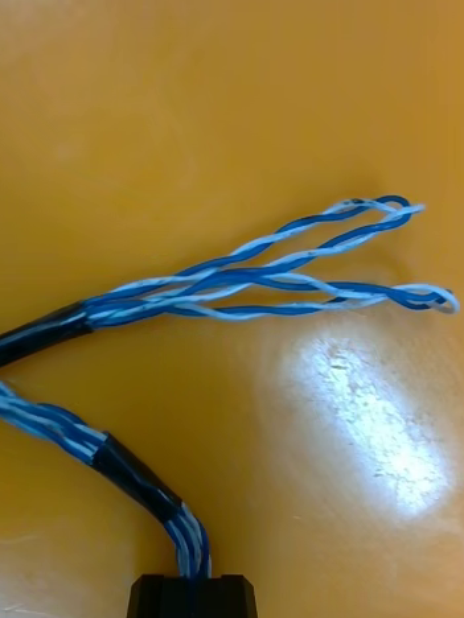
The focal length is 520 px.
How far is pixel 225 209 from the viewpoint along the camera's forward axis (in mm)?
88

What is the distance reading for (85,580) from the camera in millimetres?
97

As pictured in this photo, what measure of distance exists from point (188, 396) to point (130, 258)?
0.027 metres

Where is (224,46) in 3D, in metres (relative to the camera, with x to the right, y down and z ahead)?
(-0.001, -0.041, 0.084)

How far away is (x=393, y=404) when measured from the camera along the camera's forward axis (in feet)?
0.337

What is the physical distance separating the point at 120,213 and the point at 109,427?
1.49 inches

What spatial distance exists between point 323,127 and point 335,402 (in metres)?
0.049

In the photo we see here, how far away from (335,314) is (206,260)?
26mm

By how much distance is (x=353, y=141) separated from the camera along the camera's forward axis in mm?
91

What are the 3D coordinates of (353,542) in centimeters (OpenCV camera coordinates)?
(2.5, 4.8, 10.7)

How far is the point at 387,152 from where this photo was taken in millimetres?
93

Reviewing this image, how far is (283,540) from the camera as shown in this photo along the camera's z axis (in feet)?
0.340

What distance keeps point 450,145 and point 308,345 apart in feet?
0.139

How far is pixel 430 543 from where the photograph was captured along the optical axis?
11.1cm

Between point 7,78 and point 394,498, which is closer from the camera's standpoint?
point 7,78

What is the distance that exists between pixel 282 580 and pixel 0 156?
0.096 metres

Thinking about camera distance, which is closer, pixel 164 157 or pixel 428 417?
pixel 164 157

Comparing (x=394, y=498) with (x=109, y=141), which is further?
(x=394, y=498)

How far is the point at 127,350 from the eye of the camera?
0.296ft

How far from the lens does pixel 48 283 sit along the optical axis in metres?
0.085

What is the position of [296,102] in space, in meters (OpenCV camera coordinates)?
(0.010, -0.034, 0.088)
